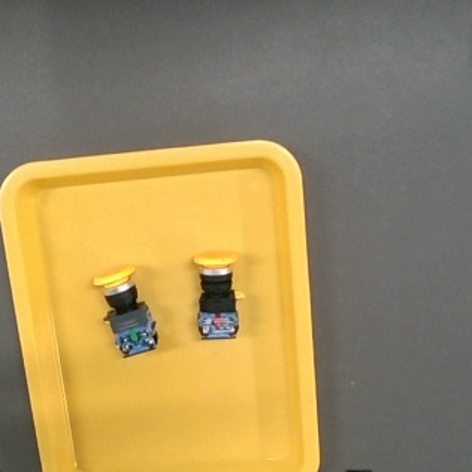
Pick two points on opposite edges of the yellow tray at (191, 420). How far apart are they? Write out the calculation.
Actual size ≈ 26.4 cm
Edge pixels: (21, 340), (310, 314)
Size in pixels = √((310 − 21)² + (340 − 314)²) = 290 px
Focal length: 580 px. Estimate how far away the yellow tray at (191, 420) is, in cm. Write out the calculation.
Depth = focal length × actual size ÷ size in pixels = 580 × 26.4 ÷ 290 = 52.8 cm
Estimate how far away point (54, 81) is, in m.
0.513
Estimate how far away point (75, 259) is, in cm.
54.2
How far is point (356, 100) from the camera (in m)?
0.510
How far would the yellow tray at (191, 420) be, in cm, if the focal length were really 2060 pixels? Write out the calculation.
Depth = focal length × actual size ÷ size in pixels = 2060 × 26.4 ÷ 290 = 187.5 cm
